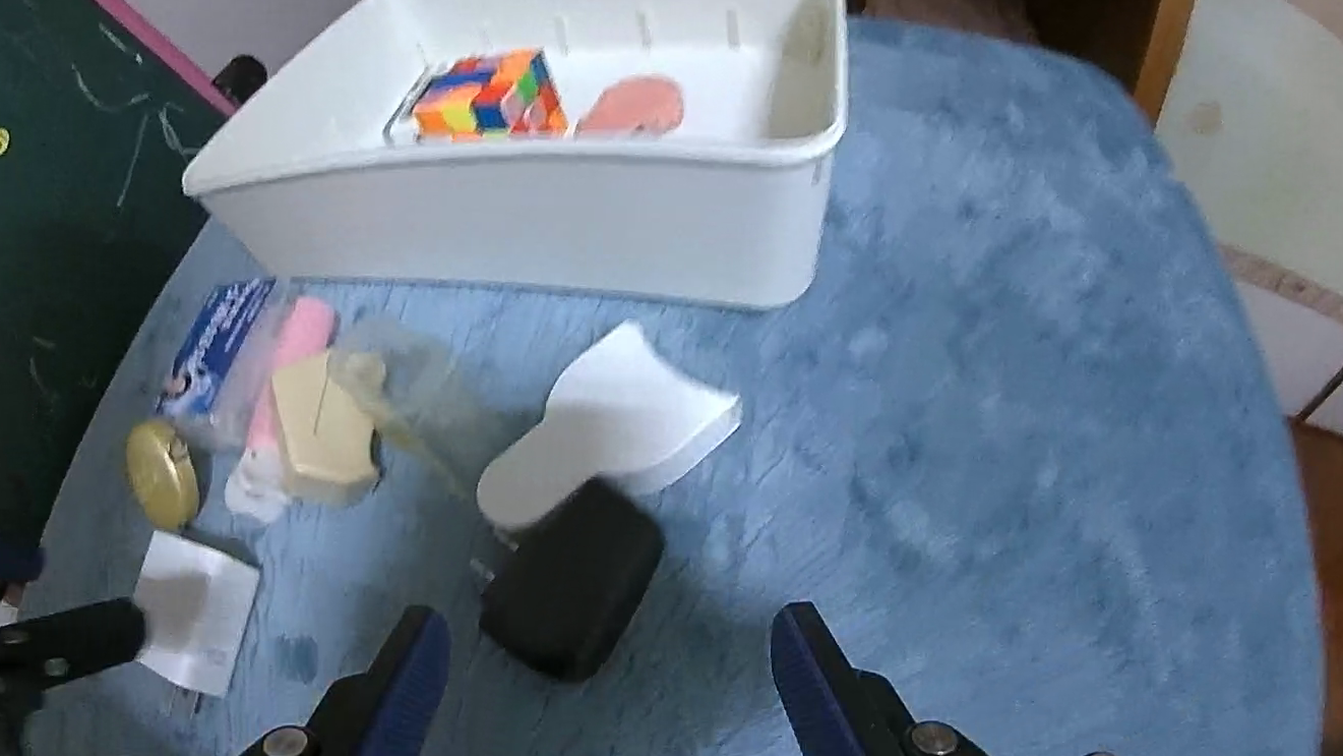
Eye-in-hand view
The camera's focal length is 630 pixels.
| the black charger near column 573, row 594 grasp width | 4 cm |
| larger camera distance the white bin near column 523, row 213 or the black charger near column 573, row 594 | The white bin |
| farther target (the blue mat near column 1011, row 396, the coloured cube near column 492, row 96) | The coloured cube |
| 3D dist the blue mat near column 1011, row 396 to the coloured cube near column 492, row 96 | 25 cm |
